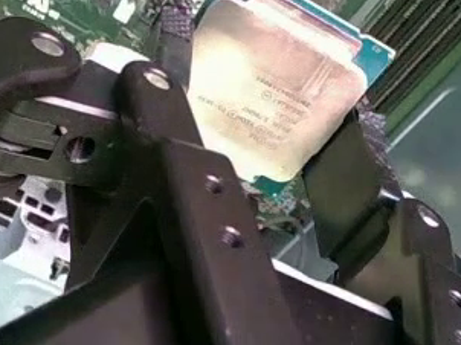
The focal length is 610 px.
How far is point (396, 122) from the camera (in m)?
0.309
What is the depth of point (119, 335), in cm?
6.6
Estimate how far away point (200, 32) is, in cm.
13.7
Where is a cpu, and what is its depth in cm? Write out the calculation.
Pixel: (286, 67)
Opposite edges: (192, 37), (338, 126)
Apparent size = √((338 − 192)² + (126 − 37)²) = 171 px
Actual size ≈ 4.2 cm
Distance from the camera = focal length × actual size ÷ apparent size = 610 × 4.2 ÷ 171 = 15.0 cm
